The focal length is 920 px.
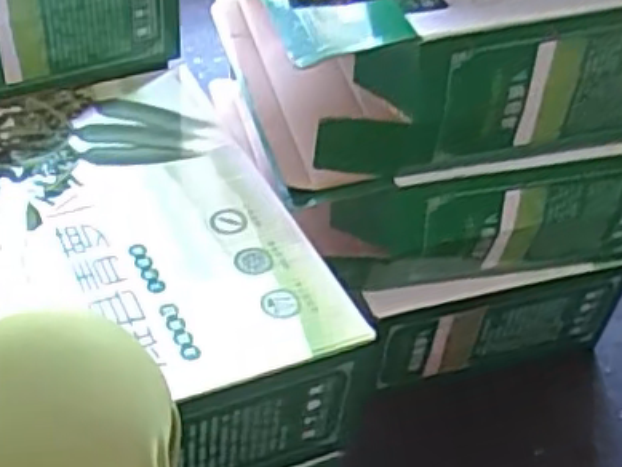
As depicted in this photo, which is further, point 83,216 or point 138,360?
point 83,216

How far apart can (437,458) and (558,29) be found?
1.314ft

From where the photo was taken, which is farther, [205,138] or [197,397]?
[205,138]

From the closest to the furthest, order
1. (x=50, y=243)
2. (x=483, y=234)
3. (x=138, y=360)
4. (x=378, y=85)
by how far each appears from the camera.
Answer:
(x=138, y=360), (x=50, y=243), (x=378, y=85), (x=483, y=234)

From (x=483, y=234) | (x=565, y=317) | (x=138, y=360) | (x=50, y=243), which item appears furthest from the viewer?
(x=565, y=317)

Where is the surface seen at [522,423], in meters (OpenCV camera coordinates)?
(0.202, 0.186, 0.942)

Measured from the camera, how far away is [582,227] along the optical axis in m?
0.89

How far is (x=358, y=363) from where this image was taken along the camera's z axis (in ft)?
2.13

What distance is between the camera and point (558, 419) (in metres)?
0.95

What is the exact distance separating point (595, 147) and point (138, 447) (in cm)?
55.8

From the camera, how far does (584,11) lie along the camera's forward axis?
0.74 metres

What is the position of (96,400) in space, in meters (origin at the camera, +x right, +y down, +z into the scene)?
(-0.096, 0.075, 0.401)

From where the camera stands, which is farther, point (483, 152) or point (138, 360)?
point (483, 152)

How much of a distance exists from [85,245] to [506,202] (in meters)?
0.37

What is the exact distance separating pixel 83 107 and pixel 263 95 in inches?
8.34

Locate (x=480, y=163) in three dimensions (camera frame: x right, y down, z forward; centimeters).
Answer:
(13.9, -5.8, 80.9)

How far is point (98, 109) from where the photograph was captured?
80.3 centimetres

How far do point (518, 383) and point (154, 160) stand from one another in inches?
17.92

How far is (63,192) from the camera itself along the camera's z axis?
0.71 meters

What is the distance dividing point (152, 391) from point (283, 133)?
1.854 feet

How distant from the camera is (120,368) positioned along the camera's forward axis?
40.8 centimetres

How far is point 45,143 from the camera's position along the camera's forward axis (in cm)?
75.9

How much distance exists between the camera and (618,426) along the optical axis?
97.4 centimetres
